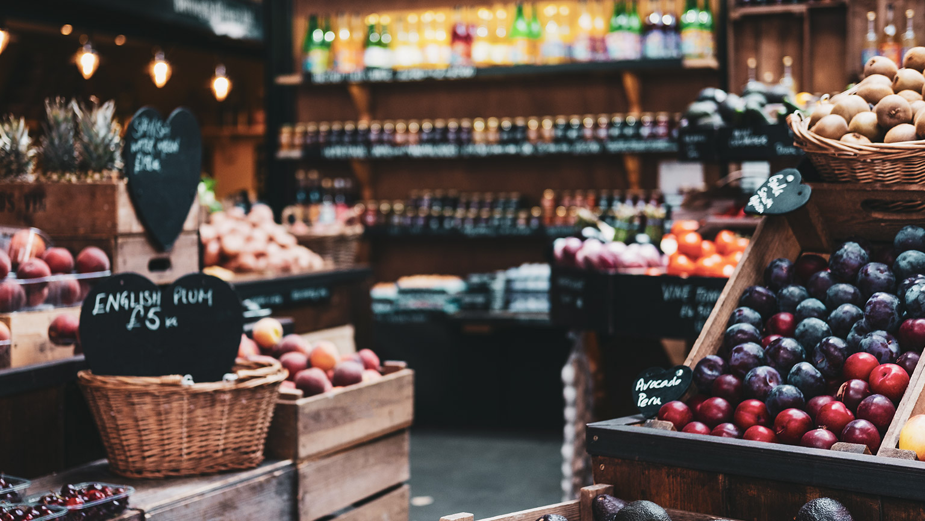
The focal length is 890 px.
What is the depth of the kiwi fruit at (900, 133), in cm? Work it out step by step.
Edges: (884, 137), (916, 134)
True span: about 6.6 cm
Span in the image = sqrt((916 - 884)^2 + (137 - 134)^2) = 32 px
Depth = focal length * true span / span in the image = 890 * 6.6 / 32 = 183.6 cm
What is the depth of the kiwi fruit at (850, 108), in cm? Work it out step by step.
Edges: (831, 113), (861, 97)
True span: about 7.5 cm
Span in the image = sqrt((861 - 831)^2 + (113 - 97)^2) = 34 px
Depth = focal length * true span / span in the image = 890 * 7.5 / 34 = 196.3 cm
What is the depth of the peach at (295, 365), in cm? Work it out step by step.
Edges: (281, 356), (293, 377)
True span: about 7.4 cm
Span in the image = sqrt((293 - 281)^2 + (377 - 356)^2) = 24 px
Depth = focal length * true span / span in the image = 890 * 7.4 / 24 = 274.4 cm
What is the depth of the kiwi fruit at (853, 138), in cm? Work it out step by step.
Edges: (840, 138), (870, 141)
True span: about 6.4 cm
Span in the image = sqrt((870 - 840)^2 + (141 - 138)^2) = 30 px
Depth = focal length * true span / span in the image = 890 * 6.4 / 30 = 189.9 cm
